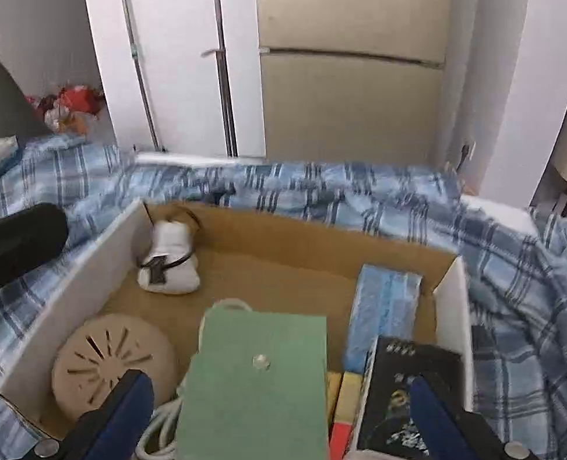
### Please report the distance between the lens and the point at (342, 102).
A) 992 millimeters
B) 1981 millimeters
A

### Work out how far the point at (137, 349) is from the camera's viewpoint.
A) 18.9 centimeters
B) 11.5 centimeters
A

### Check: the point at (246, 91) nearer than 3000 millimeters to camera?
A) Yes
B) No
A

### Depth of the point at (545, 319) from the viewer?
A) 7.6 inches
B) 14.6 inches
A

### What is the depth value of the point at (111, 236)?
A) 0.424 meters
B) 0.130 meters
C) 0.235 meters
C

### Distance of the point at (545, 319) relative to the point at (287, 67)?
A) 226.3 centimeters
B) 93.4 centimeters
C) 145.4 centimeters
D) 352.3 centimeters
B

